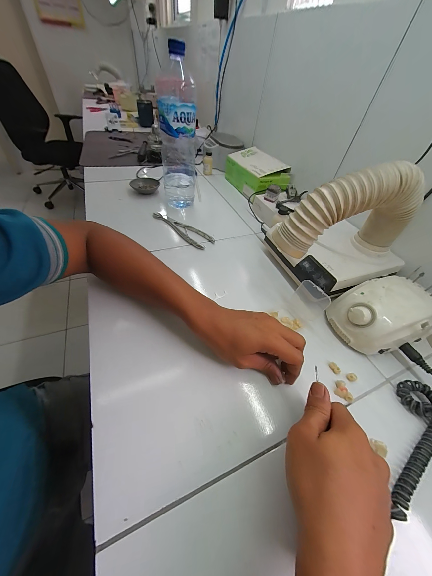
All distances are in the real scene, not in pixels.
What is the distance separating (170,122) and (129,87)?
1875 millimetres

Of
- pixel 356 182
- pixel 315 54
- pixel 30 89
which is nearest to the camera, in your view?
pixel 356 182

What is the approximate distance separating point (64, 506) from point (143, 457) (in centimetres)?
28.9

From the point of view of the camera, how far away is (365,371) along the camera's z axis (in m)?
0.318

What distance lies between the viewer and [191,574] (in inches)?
9.09

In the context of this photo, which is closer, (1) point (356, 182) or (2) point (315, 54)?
(1) point (356, 182)

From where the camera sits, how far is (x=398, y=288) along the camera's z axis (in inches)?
12.97

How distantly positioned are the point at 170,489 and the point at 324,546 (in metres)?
0.145

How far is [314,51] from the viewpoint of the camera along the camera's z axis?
0.560m

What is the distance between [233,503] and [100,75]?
9.367 feet

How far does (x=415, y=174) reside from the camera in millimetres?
279

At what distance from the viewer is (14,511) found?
0.794 ft

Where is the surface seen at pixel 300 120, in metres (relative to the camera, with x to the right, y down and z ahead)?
(0.323, -0.642, 0.789)

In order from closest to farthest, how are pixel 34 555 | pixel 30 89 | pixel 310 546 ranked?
pixel 310 546, pixel 34 555, pixel 30 89

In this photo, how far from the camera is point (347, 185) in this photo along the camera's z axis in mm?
272

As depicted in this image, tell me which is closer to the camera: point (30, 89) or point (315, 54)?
point (315, 54)

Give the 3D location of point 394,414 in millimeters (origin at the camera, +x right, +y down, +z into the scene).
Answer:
(245, 174, 283)

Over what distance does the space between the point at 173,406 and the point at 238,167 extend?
2.356 ft

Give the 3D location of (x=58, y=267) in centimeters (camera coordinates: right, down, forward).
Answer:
(-21.6, -2.8, 28.2)

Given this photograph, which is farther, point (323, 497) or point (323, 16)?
point (323, 16)

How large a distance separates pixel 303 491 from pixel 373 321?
251 millimetres

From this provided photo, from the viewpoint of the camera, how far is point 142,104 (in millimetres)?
1130

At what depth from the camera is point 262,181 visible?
1.998 feet
